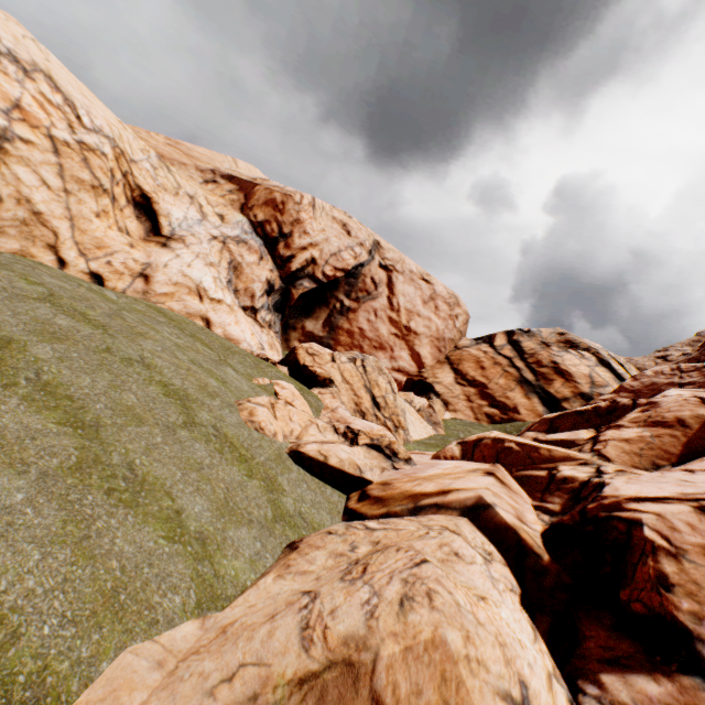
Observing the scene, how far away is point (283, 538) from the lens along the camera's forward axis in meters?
8.60

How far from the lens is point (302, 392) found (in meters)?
18.4

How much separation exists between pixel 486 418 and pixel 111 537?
1190 inches

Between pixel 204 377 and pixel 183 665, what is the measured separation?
9.27 metres

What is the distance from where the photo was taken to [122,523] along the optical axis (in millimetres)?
6344

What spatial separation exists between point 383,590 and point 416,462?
10.6 m

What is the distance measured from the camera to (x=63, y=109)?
679 inches

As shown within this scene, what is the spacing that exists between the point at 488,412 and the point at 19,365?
31502 millimetres

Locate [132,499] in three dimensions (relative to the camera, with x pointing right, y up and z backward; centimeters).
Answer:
(-428, -287, -687)

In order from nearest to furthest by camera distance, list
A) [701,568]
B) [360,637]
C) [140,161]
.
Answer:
[360,637] < [701,568] < [140,161]

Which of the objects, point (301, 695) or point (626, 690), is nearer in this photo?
point (301, 695)

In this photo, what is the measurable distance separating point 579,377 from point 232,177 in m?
37.1

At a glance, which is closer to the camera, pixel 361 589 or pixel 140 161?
pixel 361 589

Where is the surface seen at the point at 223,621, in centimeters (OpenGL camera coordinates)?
(-210, -436, -571)

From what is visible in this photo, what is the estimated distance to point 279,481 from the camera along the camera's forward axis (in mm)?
10188

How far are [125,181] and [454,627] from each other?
25.4m

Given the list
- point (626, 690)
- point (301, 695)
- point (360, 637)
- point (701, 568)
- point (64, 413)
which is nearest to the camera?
point (301, 695)

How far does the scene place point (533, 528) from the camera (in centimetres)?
962

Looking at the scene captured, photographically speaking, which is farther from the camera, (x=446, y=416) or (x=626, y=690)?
(x=446, y=416)

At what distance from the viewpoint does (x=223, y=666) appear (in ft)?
14.8

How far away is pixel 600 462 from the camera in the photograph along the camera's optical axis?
1235 centimetres

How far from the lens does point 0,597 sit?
181 inches

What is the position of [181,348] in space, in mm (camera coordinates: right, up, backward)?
(-6917, 156, -14234)
